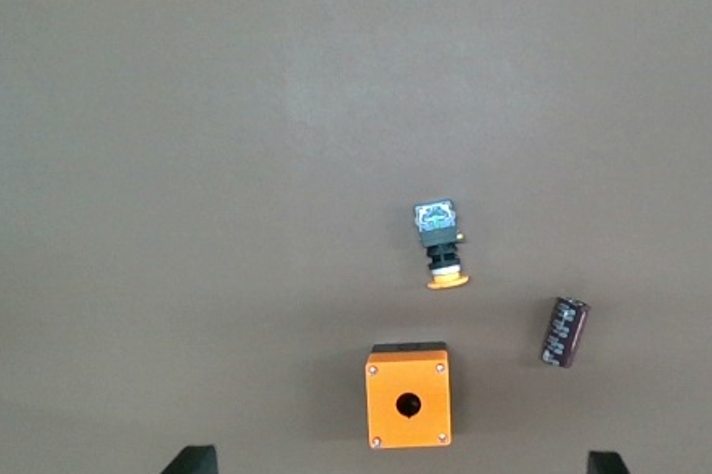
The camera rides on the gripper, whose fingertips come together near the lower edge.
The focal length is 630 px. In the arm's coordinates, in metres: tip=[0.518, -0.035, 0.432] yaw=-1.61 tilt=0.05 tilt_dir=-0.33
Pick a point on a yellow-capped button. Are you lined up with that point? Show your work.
Yellow-capped button: at (442, 247)
Where the gripper would land: (427, 267)
Error right in the picture ≈ 0.014 m
Error up in the picture ≈ 0.022 m
Picture right, in the arm's axes = (cos(yaw), sin(yaw)) = (cos(-1.61), sin(-1.61)) = (-0.039, -0.999)
Picture up, in the arm's axes = (-sin(yaw), cos(yaw)) = (0.999, -0.039)
Move = error right · picture right + error up · picture up = 0.014 · (-0.039, -0.999) + 0.022 · (0.999, -0.039) = (0.021, -0.015) m
New position = tip + move = (0.518, -0.035) + (0.021, -0.015) = (0.539, -0.050) m
Length of the move = √(0.021² + (-0.015)²) = 0.026 m
Lined up (within 0.02 m)? 0.026 ≥ 0.02, so no
